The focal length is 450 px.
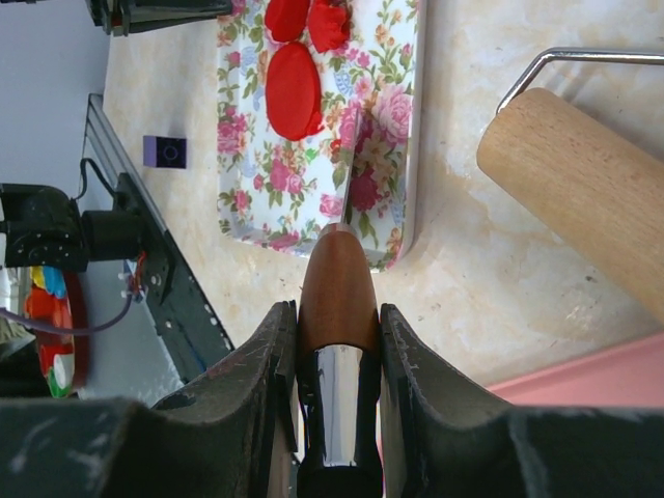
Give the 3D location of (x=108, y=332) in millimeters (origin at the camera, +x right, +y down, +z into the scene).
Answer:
(-363, 136, 742)

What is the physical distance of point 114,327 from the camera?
0.711m

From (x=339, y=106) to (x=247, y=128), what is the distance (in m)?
0.117

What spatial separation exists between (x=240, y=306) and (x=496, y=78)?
29.3 cm

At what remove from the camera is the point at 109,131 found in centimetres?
67.6

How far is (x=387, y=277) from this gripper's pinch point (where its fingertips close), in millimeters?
125

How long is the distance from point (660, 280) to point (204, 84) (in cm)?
41.2

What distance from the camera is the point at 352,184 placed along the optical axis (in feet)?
0.933

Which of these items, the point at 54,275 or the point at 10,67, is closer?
the point at 10,67

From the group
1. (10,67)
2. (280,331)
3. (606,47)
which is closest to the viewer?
(280,331)

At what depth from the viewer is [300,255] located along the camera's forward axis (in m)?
0.317

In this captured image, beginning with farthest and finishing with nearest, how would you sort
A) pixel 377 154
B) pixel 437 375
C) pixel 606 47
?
pixel 377 154
pixel 606 47
pixel 437 375

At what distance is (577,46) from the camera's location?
0.180 metres

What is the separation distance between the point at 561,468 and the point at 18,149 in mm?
889

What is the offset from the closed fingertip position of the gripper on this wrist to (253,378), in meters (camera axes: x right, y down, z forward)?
(-0.018, 0.003, -0.063)

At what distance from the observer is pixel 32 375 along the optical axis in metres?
2.695

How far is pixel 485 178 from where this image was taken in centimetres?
21.6

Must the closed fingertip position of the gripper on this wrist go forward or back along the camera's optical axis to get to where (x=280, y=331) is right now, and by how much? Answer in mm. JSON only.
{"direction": "back", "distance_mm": 35}

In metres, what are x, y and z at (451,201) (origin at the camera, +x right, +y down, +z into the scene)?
(0.063, -0.025, 0.233)

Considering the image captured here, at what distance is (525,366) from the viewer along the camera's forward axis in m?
0.207

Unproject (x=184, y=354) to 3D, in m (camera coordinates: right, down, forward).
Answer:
(-0.163, 0.117, 0.504)

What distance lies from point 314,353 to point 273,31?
264mm

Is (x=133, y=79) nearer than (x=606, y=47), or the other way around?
(x=606, y=47)

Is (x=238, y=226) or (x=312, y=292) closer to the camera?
(x=312, y=292)

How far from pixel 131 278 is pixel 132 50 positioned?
0.300 metres

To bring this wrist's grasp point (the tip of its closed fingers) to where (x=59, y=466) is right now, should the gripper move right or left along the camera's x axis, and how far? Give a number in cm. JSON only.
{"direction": "left", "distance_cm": 2.2}

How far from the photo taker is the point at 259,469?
0.066m
